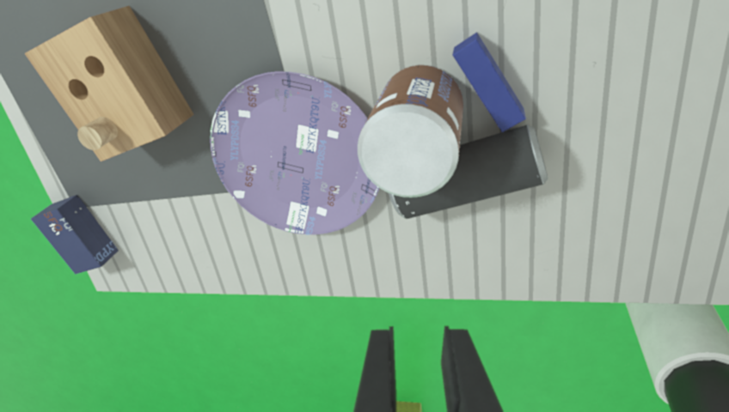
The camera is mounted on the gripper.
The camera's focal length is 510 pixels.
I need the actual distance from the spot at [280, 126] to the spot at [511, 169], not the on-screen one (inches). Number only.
9
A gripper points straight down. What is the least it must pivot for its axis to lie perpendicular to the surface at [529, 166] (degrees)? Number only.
9
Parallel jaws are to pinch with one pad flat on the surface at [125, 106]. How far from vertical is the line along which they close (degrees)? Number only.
0
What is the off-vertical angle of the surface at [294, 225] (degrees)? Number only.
60
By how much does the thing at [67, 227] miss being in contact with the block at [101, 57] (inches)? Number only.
5
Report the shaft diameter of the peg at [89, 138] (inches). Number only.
1
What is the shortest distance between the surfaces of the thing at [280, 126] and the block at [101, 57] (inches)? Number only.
1
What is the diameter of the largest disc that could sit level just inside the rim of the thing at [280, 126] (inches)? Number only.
7
